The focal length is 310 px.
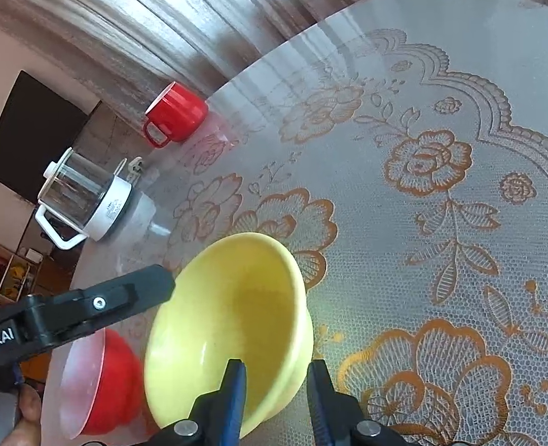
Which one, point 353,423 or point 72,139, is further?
point 72,139

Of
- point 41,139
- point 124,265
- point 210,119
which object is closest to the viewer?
point 124,265

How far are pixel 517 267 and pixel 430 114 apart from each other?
130mm

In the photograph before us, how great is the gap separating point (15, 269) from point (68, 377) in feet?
10.775

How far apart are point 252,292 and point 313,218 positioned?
2.77 inches

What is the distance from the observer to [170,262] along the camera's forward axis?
307mm

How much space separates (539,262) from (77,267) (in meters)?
0.791

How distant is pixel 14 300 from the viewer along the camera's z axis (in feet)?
7.251

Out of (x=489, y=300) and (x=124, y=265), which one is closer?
(x=489, y=300)

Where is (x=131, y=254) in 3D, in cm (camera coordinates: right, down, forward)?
(-19.7, 3.7, 40.0)

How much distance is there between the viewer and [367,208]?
0.603 ft

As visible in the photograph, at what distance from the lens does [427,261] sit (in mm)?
140

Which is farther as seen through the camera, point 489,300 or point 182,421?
point 489,300

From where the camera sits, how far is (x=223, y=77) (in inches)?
60.90

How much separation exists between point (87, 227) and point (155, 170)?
16.7 centimetres

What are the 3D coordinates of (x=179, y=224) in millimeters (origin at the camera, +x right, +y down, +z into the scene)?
(-105, -1, 341)

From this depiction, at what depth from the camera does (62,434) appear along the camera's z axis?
0.955ft

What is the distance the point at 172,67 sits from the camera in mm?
1478

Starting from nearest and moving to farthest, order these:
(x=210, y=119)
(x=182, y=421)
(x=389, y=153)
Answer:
(x=182, y=421)
(x=389, y=153)
(x=210, y=119)

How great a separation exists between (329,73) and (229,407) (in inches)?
13.56

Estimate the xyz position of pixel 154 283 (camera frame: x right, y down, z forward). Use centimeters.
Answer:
(-5.7, 2.7, 13.8)

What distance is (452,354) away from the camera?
0.107 meters

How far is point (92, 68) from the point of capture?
139.0 centimetres
